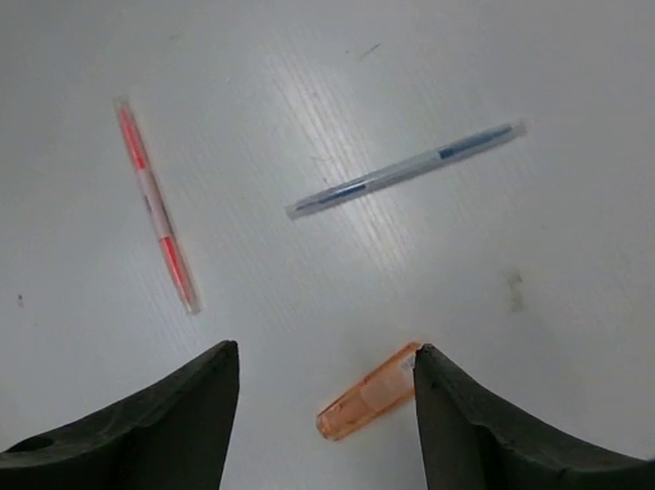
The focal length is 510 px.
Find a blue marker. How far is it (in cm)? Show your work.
Location: (470, 145)
Edge pixels: (289, 213), (523, 126)
Size in the image = √((523 - 289)² + (213 - 126)²) = 250 px
Physical size ≈ 15.3 cm
Depth = focal length × physical size / size in the image = 510 × 15.3 / 250 = 31.2 cm
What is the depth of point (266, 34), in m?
0.327
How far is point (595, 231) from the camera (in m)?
0.300
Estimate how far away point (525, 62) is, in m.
0.304
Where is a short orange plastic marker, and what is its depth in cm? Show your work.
Location: (387, 388)
Edge pixels: (362, 378), (387, 411)
Size in the image = √((387 - 362)² + (411 - 378)²) = 41 px
Physical size ≈ 2.6 cm
Depth = focal length × physical size / size in the image = 510 × 2.6 / 41 = 32.3 cm
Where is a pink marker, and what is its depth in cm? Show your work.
Location: (147, 182)
Edge pixels: (117, 97), (193, 311)
Size in the image = √((193 - 117)² + (311 - 97)²) = 227 px
Physical size ≈ 15.5 cm
Depth = focal length × physical size / size in the image = 510 × 15.5 / 227 = 34.8 cm
